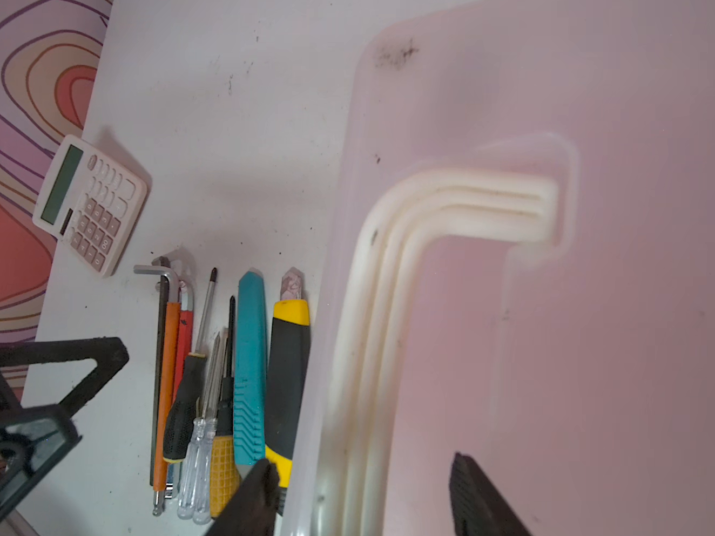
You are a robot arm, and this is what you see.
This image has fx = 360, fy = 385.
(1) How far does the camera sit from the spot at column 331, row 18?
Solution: About 32.5 cm.
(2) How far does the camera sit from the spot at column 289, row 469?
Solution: About 25.0 cm.
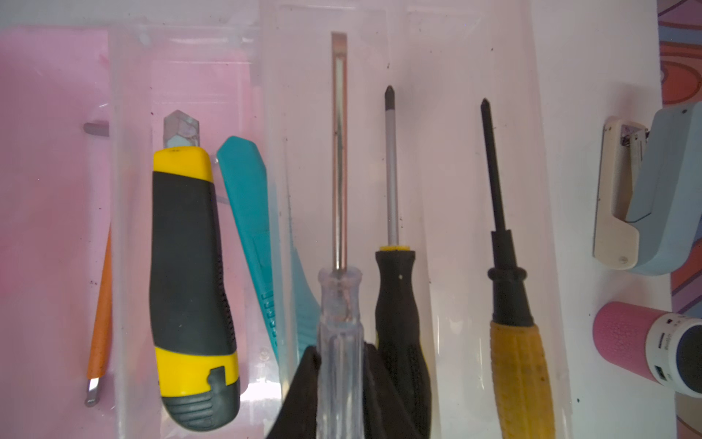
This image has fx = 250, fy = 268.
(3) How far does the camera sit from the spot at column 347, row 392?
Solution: About 8.1 cm.
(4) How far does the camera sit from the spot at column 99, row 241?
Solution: About 20.5 cm.
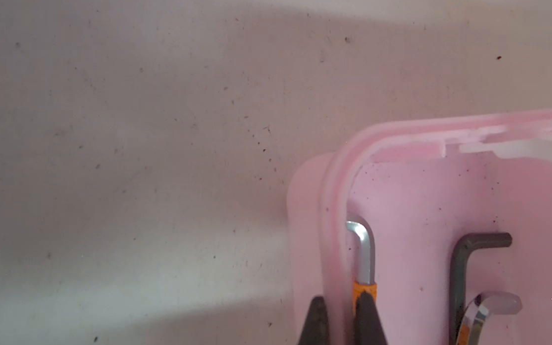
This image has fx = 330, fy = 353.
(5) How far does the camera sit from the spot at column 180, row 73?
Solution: About 15.0 cm.
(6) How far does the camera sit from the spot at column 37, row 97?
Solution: About 13.8 cm.
